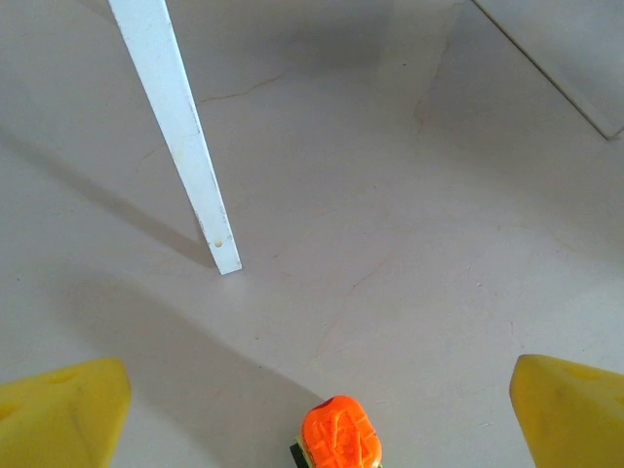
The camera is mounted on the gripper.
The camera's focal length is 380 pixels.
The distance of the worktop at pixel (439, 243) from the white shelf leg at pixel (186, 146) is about 15.5 cm.
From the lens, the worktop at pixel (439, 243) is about 22.2 cm away.
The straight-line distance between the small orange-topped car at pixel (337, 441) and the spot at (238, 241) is 11.7 cm.
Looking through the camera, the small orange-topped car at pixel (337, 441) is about 13.7 cm away.
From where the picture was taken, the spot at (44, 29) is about 29.6 cm away.
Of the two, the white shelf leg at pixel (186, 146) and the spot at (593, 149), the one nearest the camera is the white shelf leg at pixel (186, 146).
